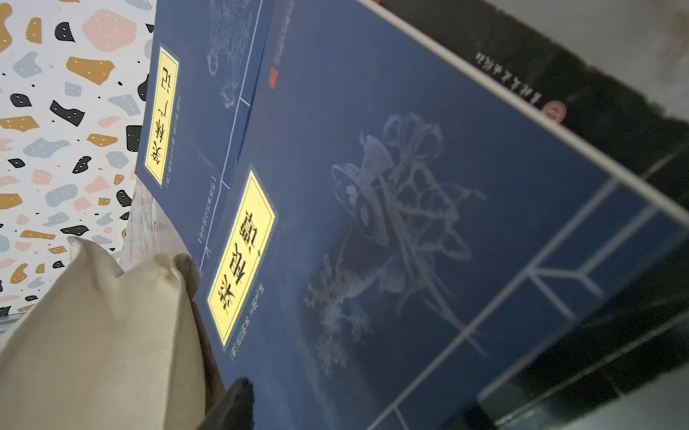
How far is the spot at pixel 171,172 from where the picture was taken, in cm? 23.8
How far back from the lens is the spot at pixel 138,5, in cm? 43.2
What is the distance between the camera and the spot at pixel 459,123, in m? 0.068
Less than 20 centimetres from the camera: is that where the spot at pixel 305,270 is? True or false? true
